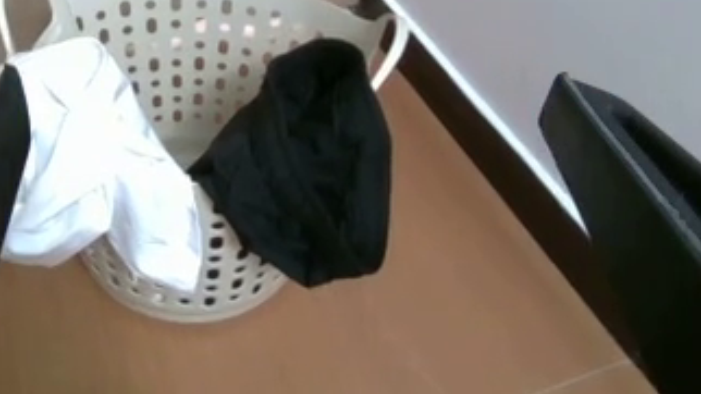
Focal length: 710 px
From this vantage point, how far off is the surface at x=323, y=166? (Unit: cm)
67.2

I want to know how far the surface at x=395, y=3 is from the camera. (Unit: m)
1.334

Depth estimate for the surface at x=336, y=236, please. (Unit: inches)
26.4

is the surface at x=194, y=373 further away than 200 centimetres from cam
no

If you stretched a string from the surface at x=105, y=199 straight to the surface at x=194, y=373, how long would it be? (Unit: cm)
32.7

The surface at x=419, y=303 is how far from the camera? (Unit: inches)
40.5

